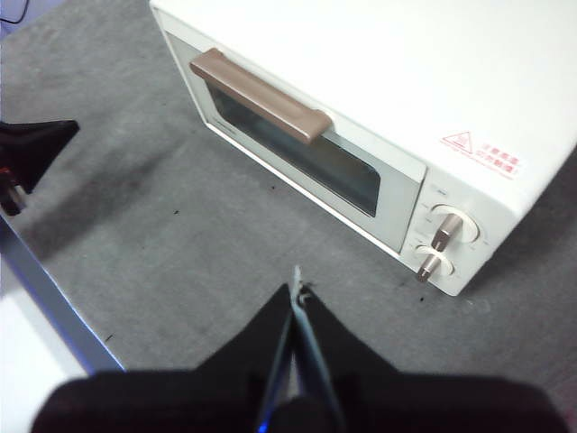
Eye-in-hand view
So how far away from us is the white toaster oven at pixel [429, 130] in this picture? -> about 27.3 centimetres
